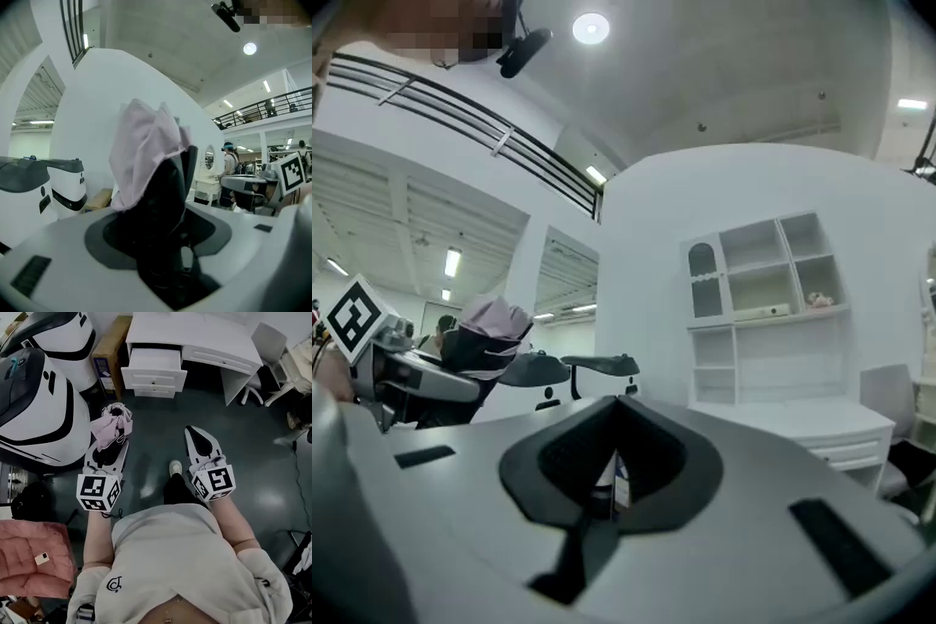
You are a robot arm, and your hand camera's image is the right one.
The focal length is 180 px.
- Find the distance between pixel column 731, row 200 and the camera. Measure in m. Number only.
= 1.33
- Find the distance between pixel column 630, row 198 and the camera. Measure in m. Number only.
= 2.21
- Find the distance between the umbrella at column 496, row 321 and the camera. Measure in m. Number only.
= 0.17
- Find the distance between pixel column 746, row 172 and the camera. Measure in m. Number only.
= 1.25
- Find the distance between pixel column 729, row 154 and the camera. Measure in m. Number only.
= 1.39
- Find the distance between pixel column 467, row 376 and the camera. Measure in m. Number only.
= 0.15
